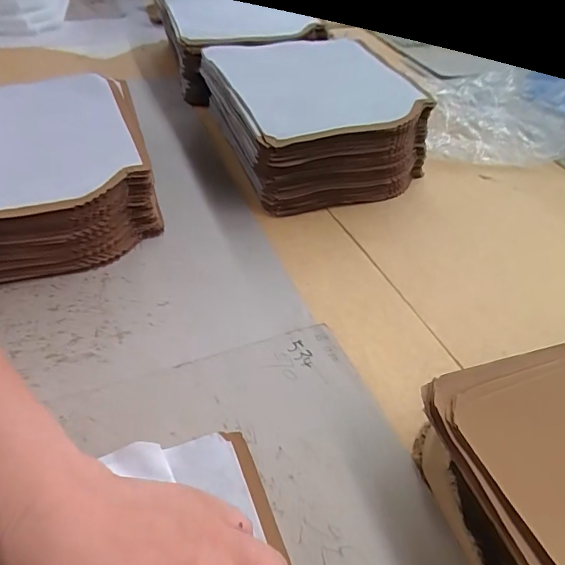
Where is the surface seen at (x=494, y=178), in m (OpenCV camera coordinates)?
(0.279, -0.137, 0.593)

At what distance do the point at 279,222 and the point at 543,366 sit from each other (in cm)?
29.2

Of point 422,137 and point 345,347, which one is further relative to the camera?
point 422,137

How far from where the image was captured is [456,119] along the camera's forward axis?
2.175ft

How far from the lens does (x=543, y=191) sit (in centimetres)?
56.2

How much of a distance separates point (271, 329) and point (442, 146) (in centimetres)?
41.1

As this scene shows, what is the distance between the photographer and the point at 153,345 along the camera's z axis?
35.3 centimetres

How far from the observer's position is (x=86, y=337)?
1.156 feet

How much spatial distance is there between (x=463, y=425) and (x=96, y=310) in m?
0.286

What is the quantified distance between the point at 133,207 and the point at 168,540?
0.297m

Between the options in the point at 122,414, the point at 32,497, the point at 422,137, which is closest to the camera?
the point at 32,497

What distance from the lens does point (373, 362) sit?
366 millimetres

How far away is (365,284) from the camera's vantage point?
1.407ft

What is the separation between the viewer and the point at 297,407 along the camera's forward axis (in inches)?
13.04

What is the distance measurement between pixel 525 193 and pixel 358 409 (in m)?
0.397

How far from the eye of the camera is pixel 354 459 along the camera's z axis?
308 millimetres

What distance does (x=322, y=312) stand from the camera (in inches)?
15.70

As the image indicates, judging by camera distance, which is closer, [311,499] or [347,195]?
[311,499]

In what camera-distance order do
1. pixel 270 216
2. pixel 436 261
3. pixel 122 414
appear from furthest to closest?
1. pixel 270 216
2. pixel 436 261
3. pixel 122 414

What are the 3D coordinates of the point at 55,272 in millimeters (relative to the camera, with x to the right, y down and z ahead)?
(-195, -9, 387)

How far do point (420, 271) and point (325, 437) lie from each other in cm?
20.0

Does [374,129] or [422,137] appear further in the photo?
[422,137]

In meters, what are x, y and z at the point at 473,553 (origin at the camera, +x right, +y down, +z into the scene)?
(0.103, 0.147, 0.244)
